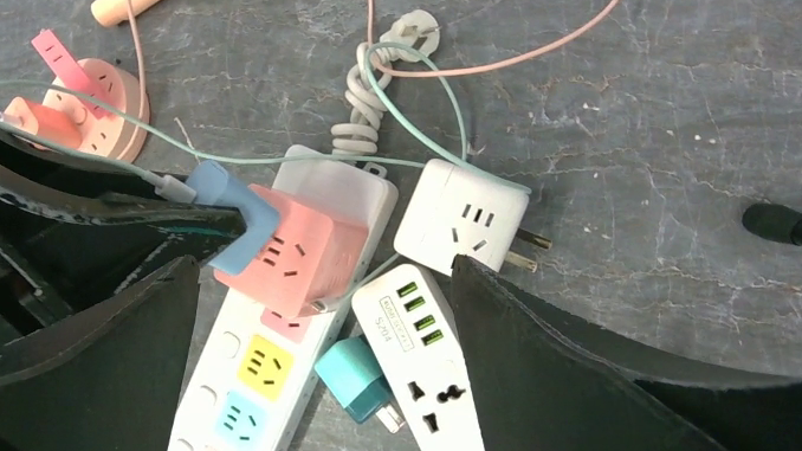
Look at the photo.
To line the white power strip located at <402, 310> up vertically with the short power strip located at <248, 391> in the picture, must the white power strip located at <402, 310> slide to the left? Yes.
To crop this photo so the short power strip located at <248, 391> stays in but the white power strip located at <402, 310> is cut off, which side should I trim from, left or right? Right.
